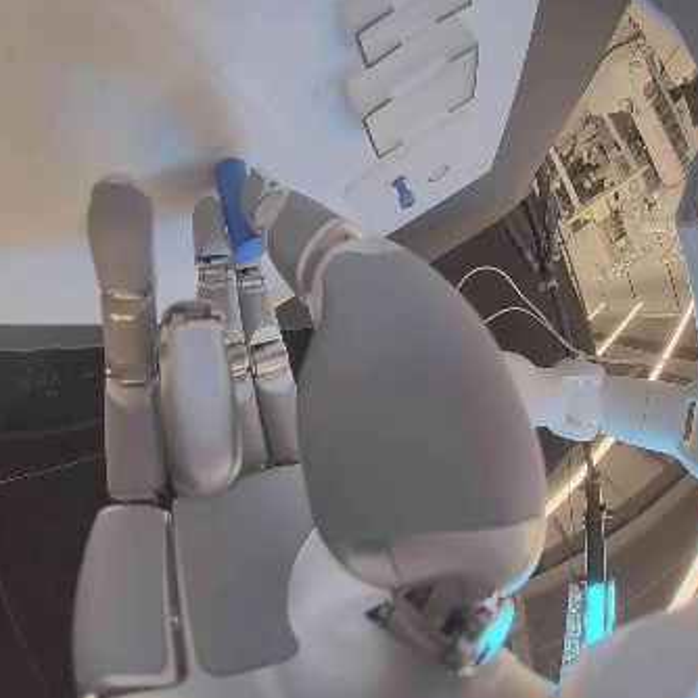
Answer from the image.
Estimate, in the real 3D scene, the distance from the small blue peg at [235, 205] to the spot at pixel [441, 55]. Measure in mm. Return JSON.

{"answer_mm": 113}

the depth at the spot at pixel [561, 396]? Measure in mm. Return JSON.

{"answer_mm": 405}

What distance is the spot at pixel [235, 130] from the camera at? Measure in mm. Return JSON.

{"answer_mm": 108}

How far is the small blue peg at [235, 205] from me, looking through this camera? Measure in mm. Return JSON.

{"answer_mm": 108}

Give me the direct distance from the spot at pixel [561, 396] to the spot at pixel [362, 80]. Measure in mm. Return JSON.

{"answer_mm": 490}

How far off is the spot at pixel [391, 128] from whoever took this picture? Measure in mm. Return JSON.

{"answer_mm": 130}

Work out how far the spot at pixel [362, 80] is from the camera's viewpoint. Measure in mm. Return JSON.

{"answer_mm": 106}

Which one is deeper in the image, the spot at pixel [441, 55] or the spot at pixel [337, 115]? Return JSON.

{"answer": "spot at pixel [337, 115]"}

